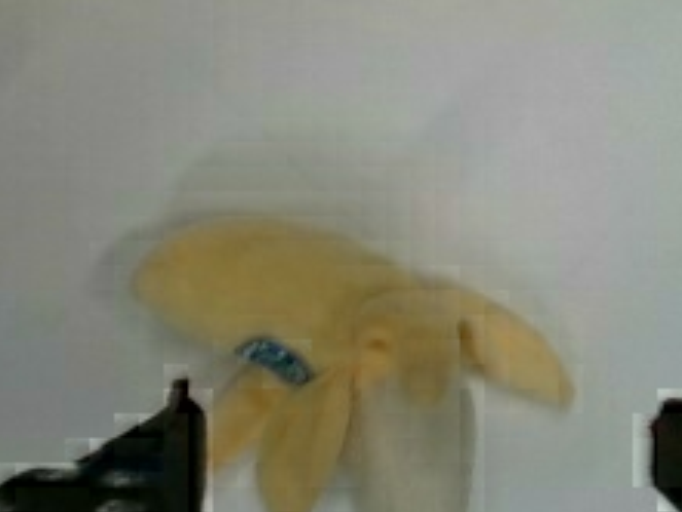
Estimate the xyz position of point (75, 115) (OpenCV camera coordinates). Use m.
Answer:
(-0.075, -0.040, 0.265)

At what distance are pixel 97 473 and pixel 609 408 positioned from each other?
17.9 centimetres

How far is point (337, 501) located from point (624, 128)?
130 millimetres

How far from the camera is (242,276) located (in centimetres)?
25.9

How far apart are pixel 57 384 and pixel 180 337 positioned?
3.7 cm

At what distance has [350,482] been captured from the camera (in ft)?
0.860

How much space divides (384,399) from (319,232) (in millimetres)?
49

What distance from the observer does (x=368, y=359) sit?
0.261 m

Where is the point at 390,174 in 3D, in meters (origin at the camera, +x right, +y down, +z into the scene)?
(0.014, -0.023, 0.270)

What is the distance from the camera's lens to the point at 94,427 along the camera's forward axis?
258mm

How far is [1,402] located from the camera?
10.12 inches

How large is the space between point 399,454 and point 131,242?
0.310ft

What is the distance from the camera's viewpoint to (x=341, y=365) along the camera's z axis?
0.260 m

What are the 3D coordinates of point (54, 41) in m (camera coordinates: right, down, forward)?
(-0.082, -0.061, 0.265)

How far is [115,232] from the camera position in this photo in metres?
0.263

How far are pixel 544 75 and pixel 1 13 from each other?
0.507 feet

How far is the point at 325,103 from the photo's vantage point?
27.0 cm

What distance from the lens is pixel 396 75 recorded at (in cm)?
27.2
